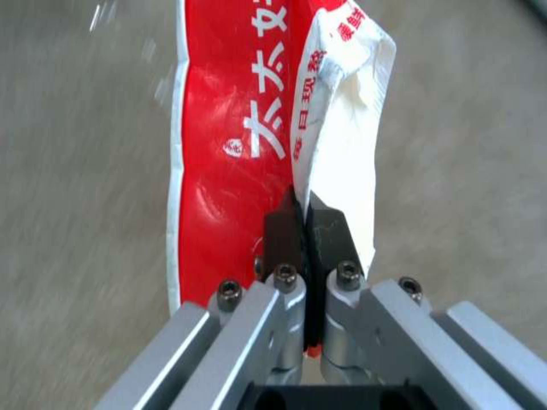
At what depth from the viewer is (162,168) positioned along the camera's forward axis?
0.34 meters
